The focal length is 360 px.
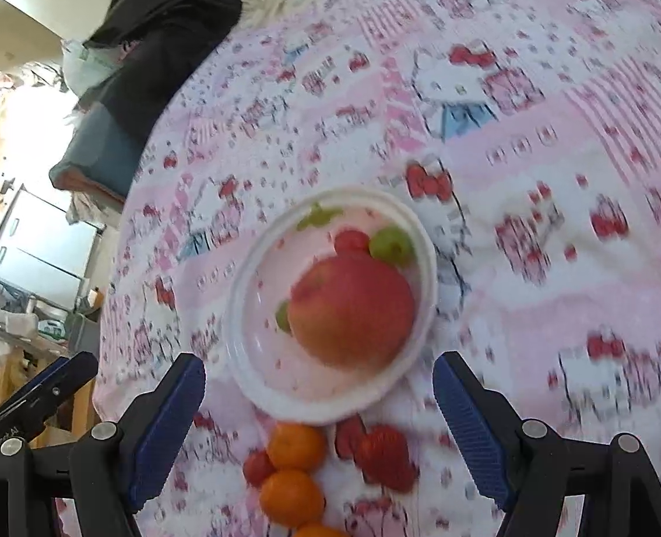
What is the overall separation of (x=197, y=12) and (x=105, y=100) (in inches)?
22.08

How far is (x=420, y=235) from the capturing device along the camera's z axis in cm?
25.2

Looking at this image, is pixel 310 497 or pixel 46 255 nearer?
pixel 310 497

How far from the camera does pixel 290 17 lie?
0.672 meters

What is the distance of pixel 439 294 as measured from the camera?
243 mm

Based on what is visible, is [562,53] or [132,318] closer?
[562,53]

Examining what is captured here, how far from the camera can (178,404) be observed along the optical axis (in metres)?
0.091

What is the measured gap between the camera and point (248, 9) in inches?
35.28

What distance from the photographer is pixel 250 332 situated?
32.5 cm

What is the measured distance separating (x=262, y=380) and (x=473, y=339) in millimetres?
173

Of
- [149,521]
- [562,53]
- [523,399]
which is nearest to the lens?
[523,399]

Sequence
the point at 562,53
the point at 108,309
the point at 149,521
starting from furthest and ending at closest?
1. the point at 108,309
2. the point at 149,521
3. the point at 562,53

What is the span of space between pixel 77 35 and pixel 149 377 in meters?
1.752

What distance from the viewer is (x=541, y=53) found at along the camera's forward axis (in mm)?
243

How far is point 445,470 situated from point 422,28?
44.0cm

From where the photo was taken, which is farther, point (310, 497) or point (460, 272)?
point (460, 272)

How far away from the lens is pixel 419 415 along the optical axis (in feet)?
0.701

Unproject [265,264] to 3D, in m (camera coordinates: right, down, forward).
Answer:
(-0.063, -0.004, 0.346)

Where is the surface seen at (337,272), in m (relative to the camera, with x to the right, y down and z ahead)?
(0.004, 0.003, 0.224)

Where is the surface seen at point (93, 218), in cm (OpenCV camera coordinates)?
(-65.9, -13.8, 83.9)

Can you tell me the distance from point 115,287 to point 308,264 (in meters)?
0.336

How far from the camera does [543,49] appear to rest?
9.53 inches

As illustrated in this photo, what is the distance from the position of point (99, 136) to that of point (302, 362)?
57.6 cm
